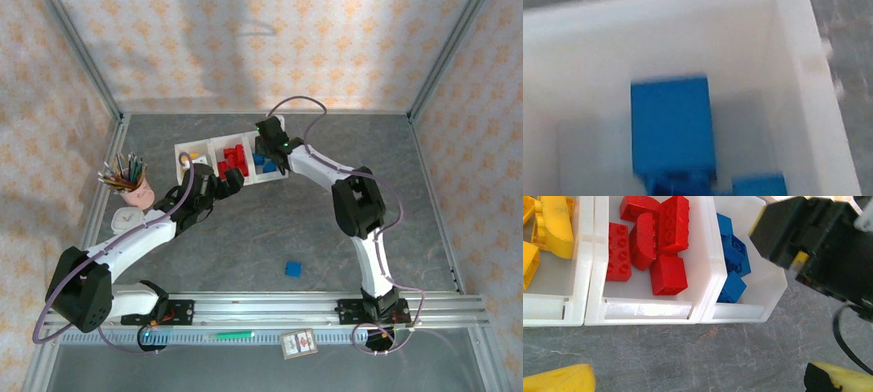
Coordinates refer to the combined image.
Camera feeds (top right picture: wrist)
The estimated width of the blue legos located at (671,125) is 0.03m.
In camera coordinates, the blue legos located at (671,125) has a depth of 0.17m.
